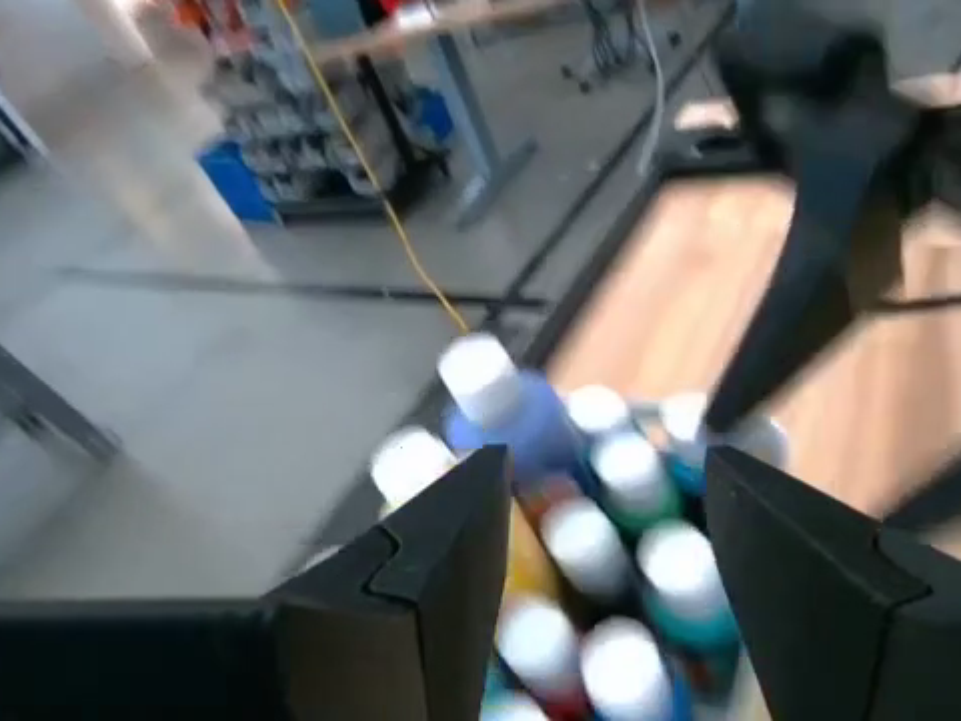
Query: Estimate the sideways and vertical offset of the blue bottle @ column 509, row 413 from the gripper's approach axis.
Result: Left by 2.8cm, down by 5.2cm.
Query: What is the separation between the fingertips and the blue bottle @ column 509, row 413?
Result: About 15.4cm.
